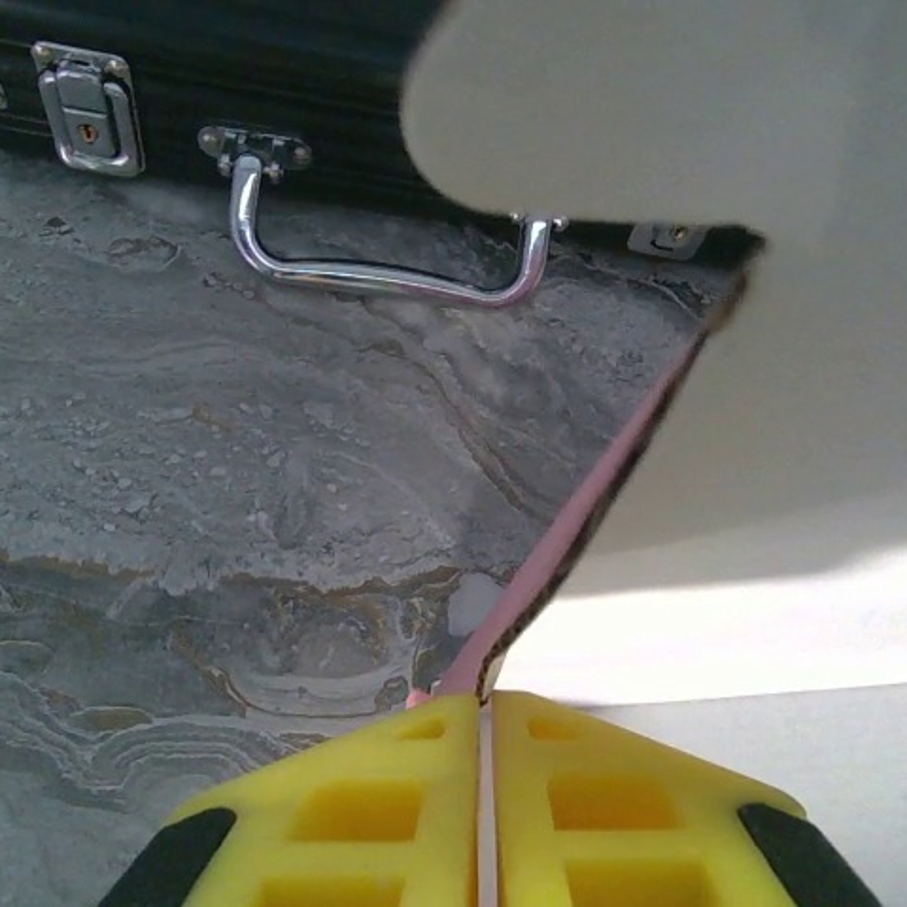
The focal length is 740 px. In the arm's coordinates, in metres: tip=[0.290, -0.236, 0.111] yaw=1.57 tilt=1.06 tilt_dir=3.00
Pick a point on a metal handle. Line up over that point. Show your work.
Metal handle: pixel (250, 171)
Going straight down, the gripper lands at: (387, 832)
Offset right in the picture ≈ -0.060 m
Offset up in the picture ≈ 0.181 m
Picture right, in the arm's axes = (cos(yaw), sin(yaw)) = (cos(1.57), sin(1.57)) = (0.001, 1.000)
Picture up, in the arm's axes = (-sin(yaw), cos(yaw)) = (-1.000, 0.001)
Move = offset right × picture right + offset up × picture up = -0.060 × (0.001, 1.000) + 0.181 × (-1.000, 0.001) = (-0.181, -0.060) m
Goal = tip + move = (0.290, -0.236) + (-0.181, -0.060) = (0.109, -0.296) m
Length of the move = √((-0.181)² + (-0.060)²) = 0.191 m
Lined up before moving (within 0.02 m)? 0.191 ≥ 0.02, so no
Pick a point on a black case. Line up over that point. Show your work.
Black case: pixel (308, 70)
Going straight down, the gripper lands at: (387, 832)
Offset right in the picture ≈ -0.044 m
Offset up in the picture ≈ 0.195 m
Picture right, in the arm's axes = (cos(yaw), sin(yaw)) = (cos(1.57), sin(1.57)) = (0.001, 1.000)
Picture up, in the arm's axes = (-sin(yaw), cos(yaw)) = (-1.000, 0.001)
Move = offset right × picture right + offset up × picture up = -0.044 × (0.001, 1.000) + 0.195 × (-1.000, 0.001) = (-0.195, -0.044) m
Goal = tip + move = (0.290, -0.236) + (-0.195, -0.044) = (0.095, -0.280) m
Length of the move = √((-0.195)² + (-0.044)²) = 0.200 m
Lined up before moving (within 0.02 m)? 0.200 ≥ 0.02, so no
